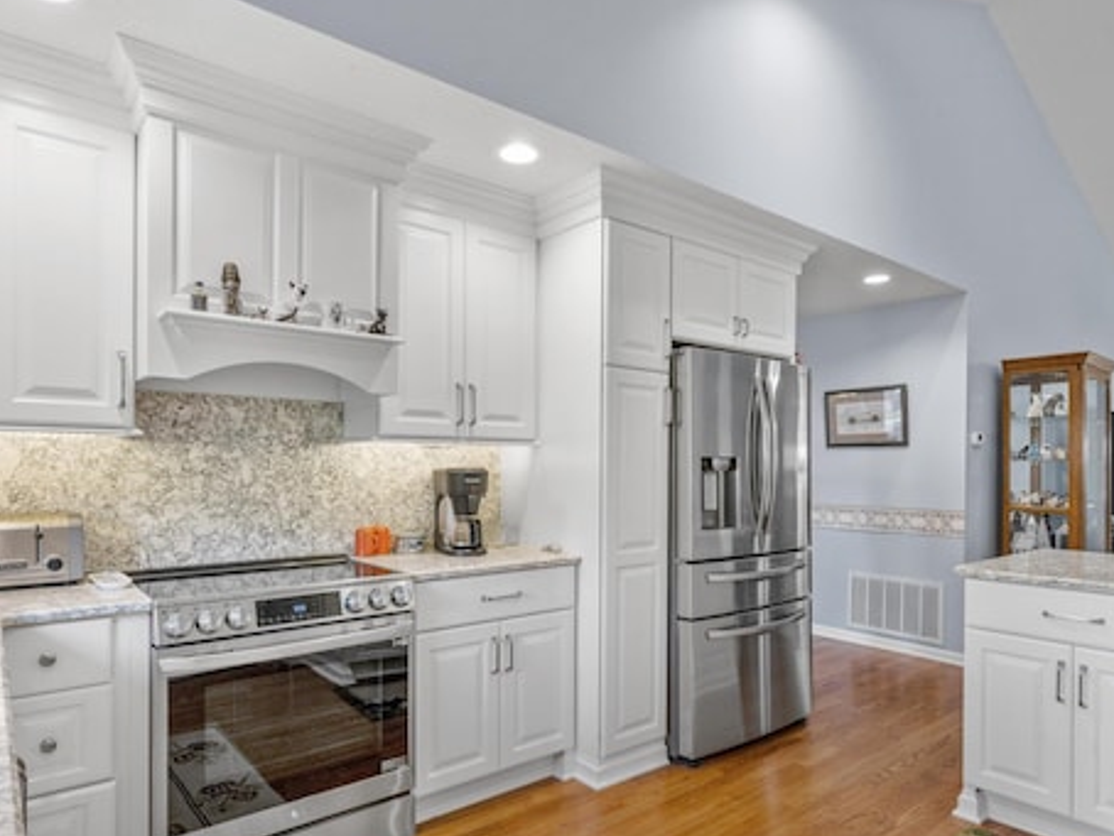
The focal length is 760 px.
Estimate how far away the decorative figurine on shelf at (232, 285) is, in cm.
238.7
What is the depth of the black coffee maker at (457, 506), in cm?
314.6
